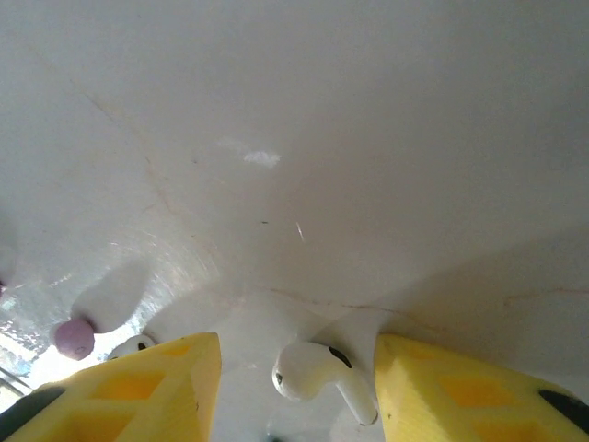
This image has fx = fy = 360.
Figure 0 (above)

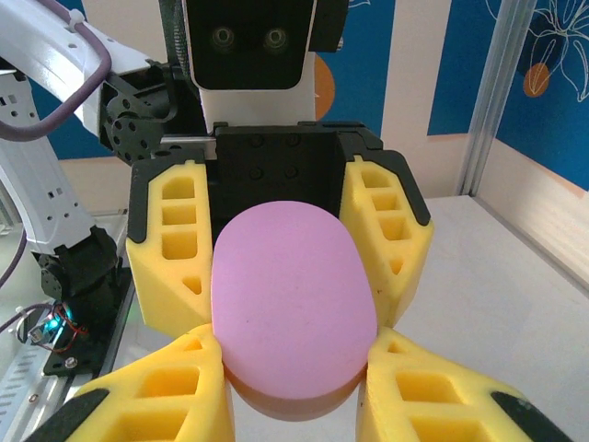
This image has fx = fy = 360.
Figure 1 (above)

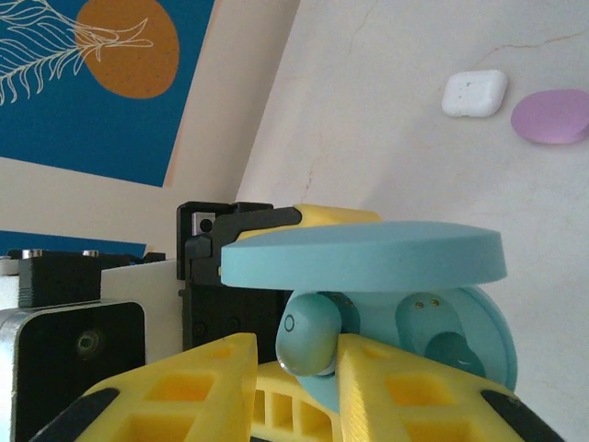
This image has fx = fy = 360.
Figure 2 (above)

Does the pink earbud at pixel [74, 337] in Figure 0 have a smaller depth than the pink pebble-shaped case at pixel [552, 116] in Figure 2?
Yes.
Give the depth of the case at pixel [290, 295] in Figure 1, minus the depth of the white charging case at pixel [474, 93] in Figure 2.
-26.4 cm.
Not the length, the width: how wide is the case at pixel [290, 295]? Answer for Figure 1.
3.8 cm.
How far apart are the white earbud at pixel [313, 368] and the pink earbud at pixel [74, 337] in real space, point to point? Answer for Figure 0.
11.8 cm.
